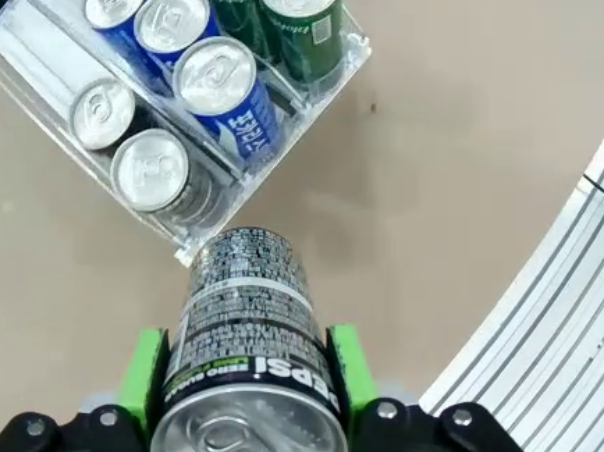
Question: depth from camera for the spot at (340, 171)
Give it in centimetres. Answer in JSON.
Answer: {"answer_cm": 42.1}

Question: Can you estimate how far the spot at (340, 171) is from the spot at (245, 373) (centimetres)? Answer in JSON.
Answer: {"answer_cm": 32.5}

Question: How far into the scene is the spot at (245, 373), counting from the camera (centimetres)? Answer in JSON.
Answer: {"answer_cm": 11.0}

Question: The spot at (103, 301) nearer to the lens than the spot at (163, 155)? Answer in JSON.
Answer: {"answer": false}

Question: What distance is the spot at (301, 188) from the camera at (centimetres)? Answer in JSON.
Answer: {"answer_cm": 42.3}

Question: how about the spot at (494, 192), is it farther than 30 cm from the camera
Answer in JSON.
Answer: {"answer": true}

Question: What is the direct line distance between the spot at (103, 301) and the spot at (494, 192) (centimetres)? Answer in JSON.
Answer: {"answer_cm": 35.7}

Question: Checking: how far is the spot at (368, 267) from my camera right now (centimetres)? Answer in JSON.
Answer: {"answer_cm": 40.9}

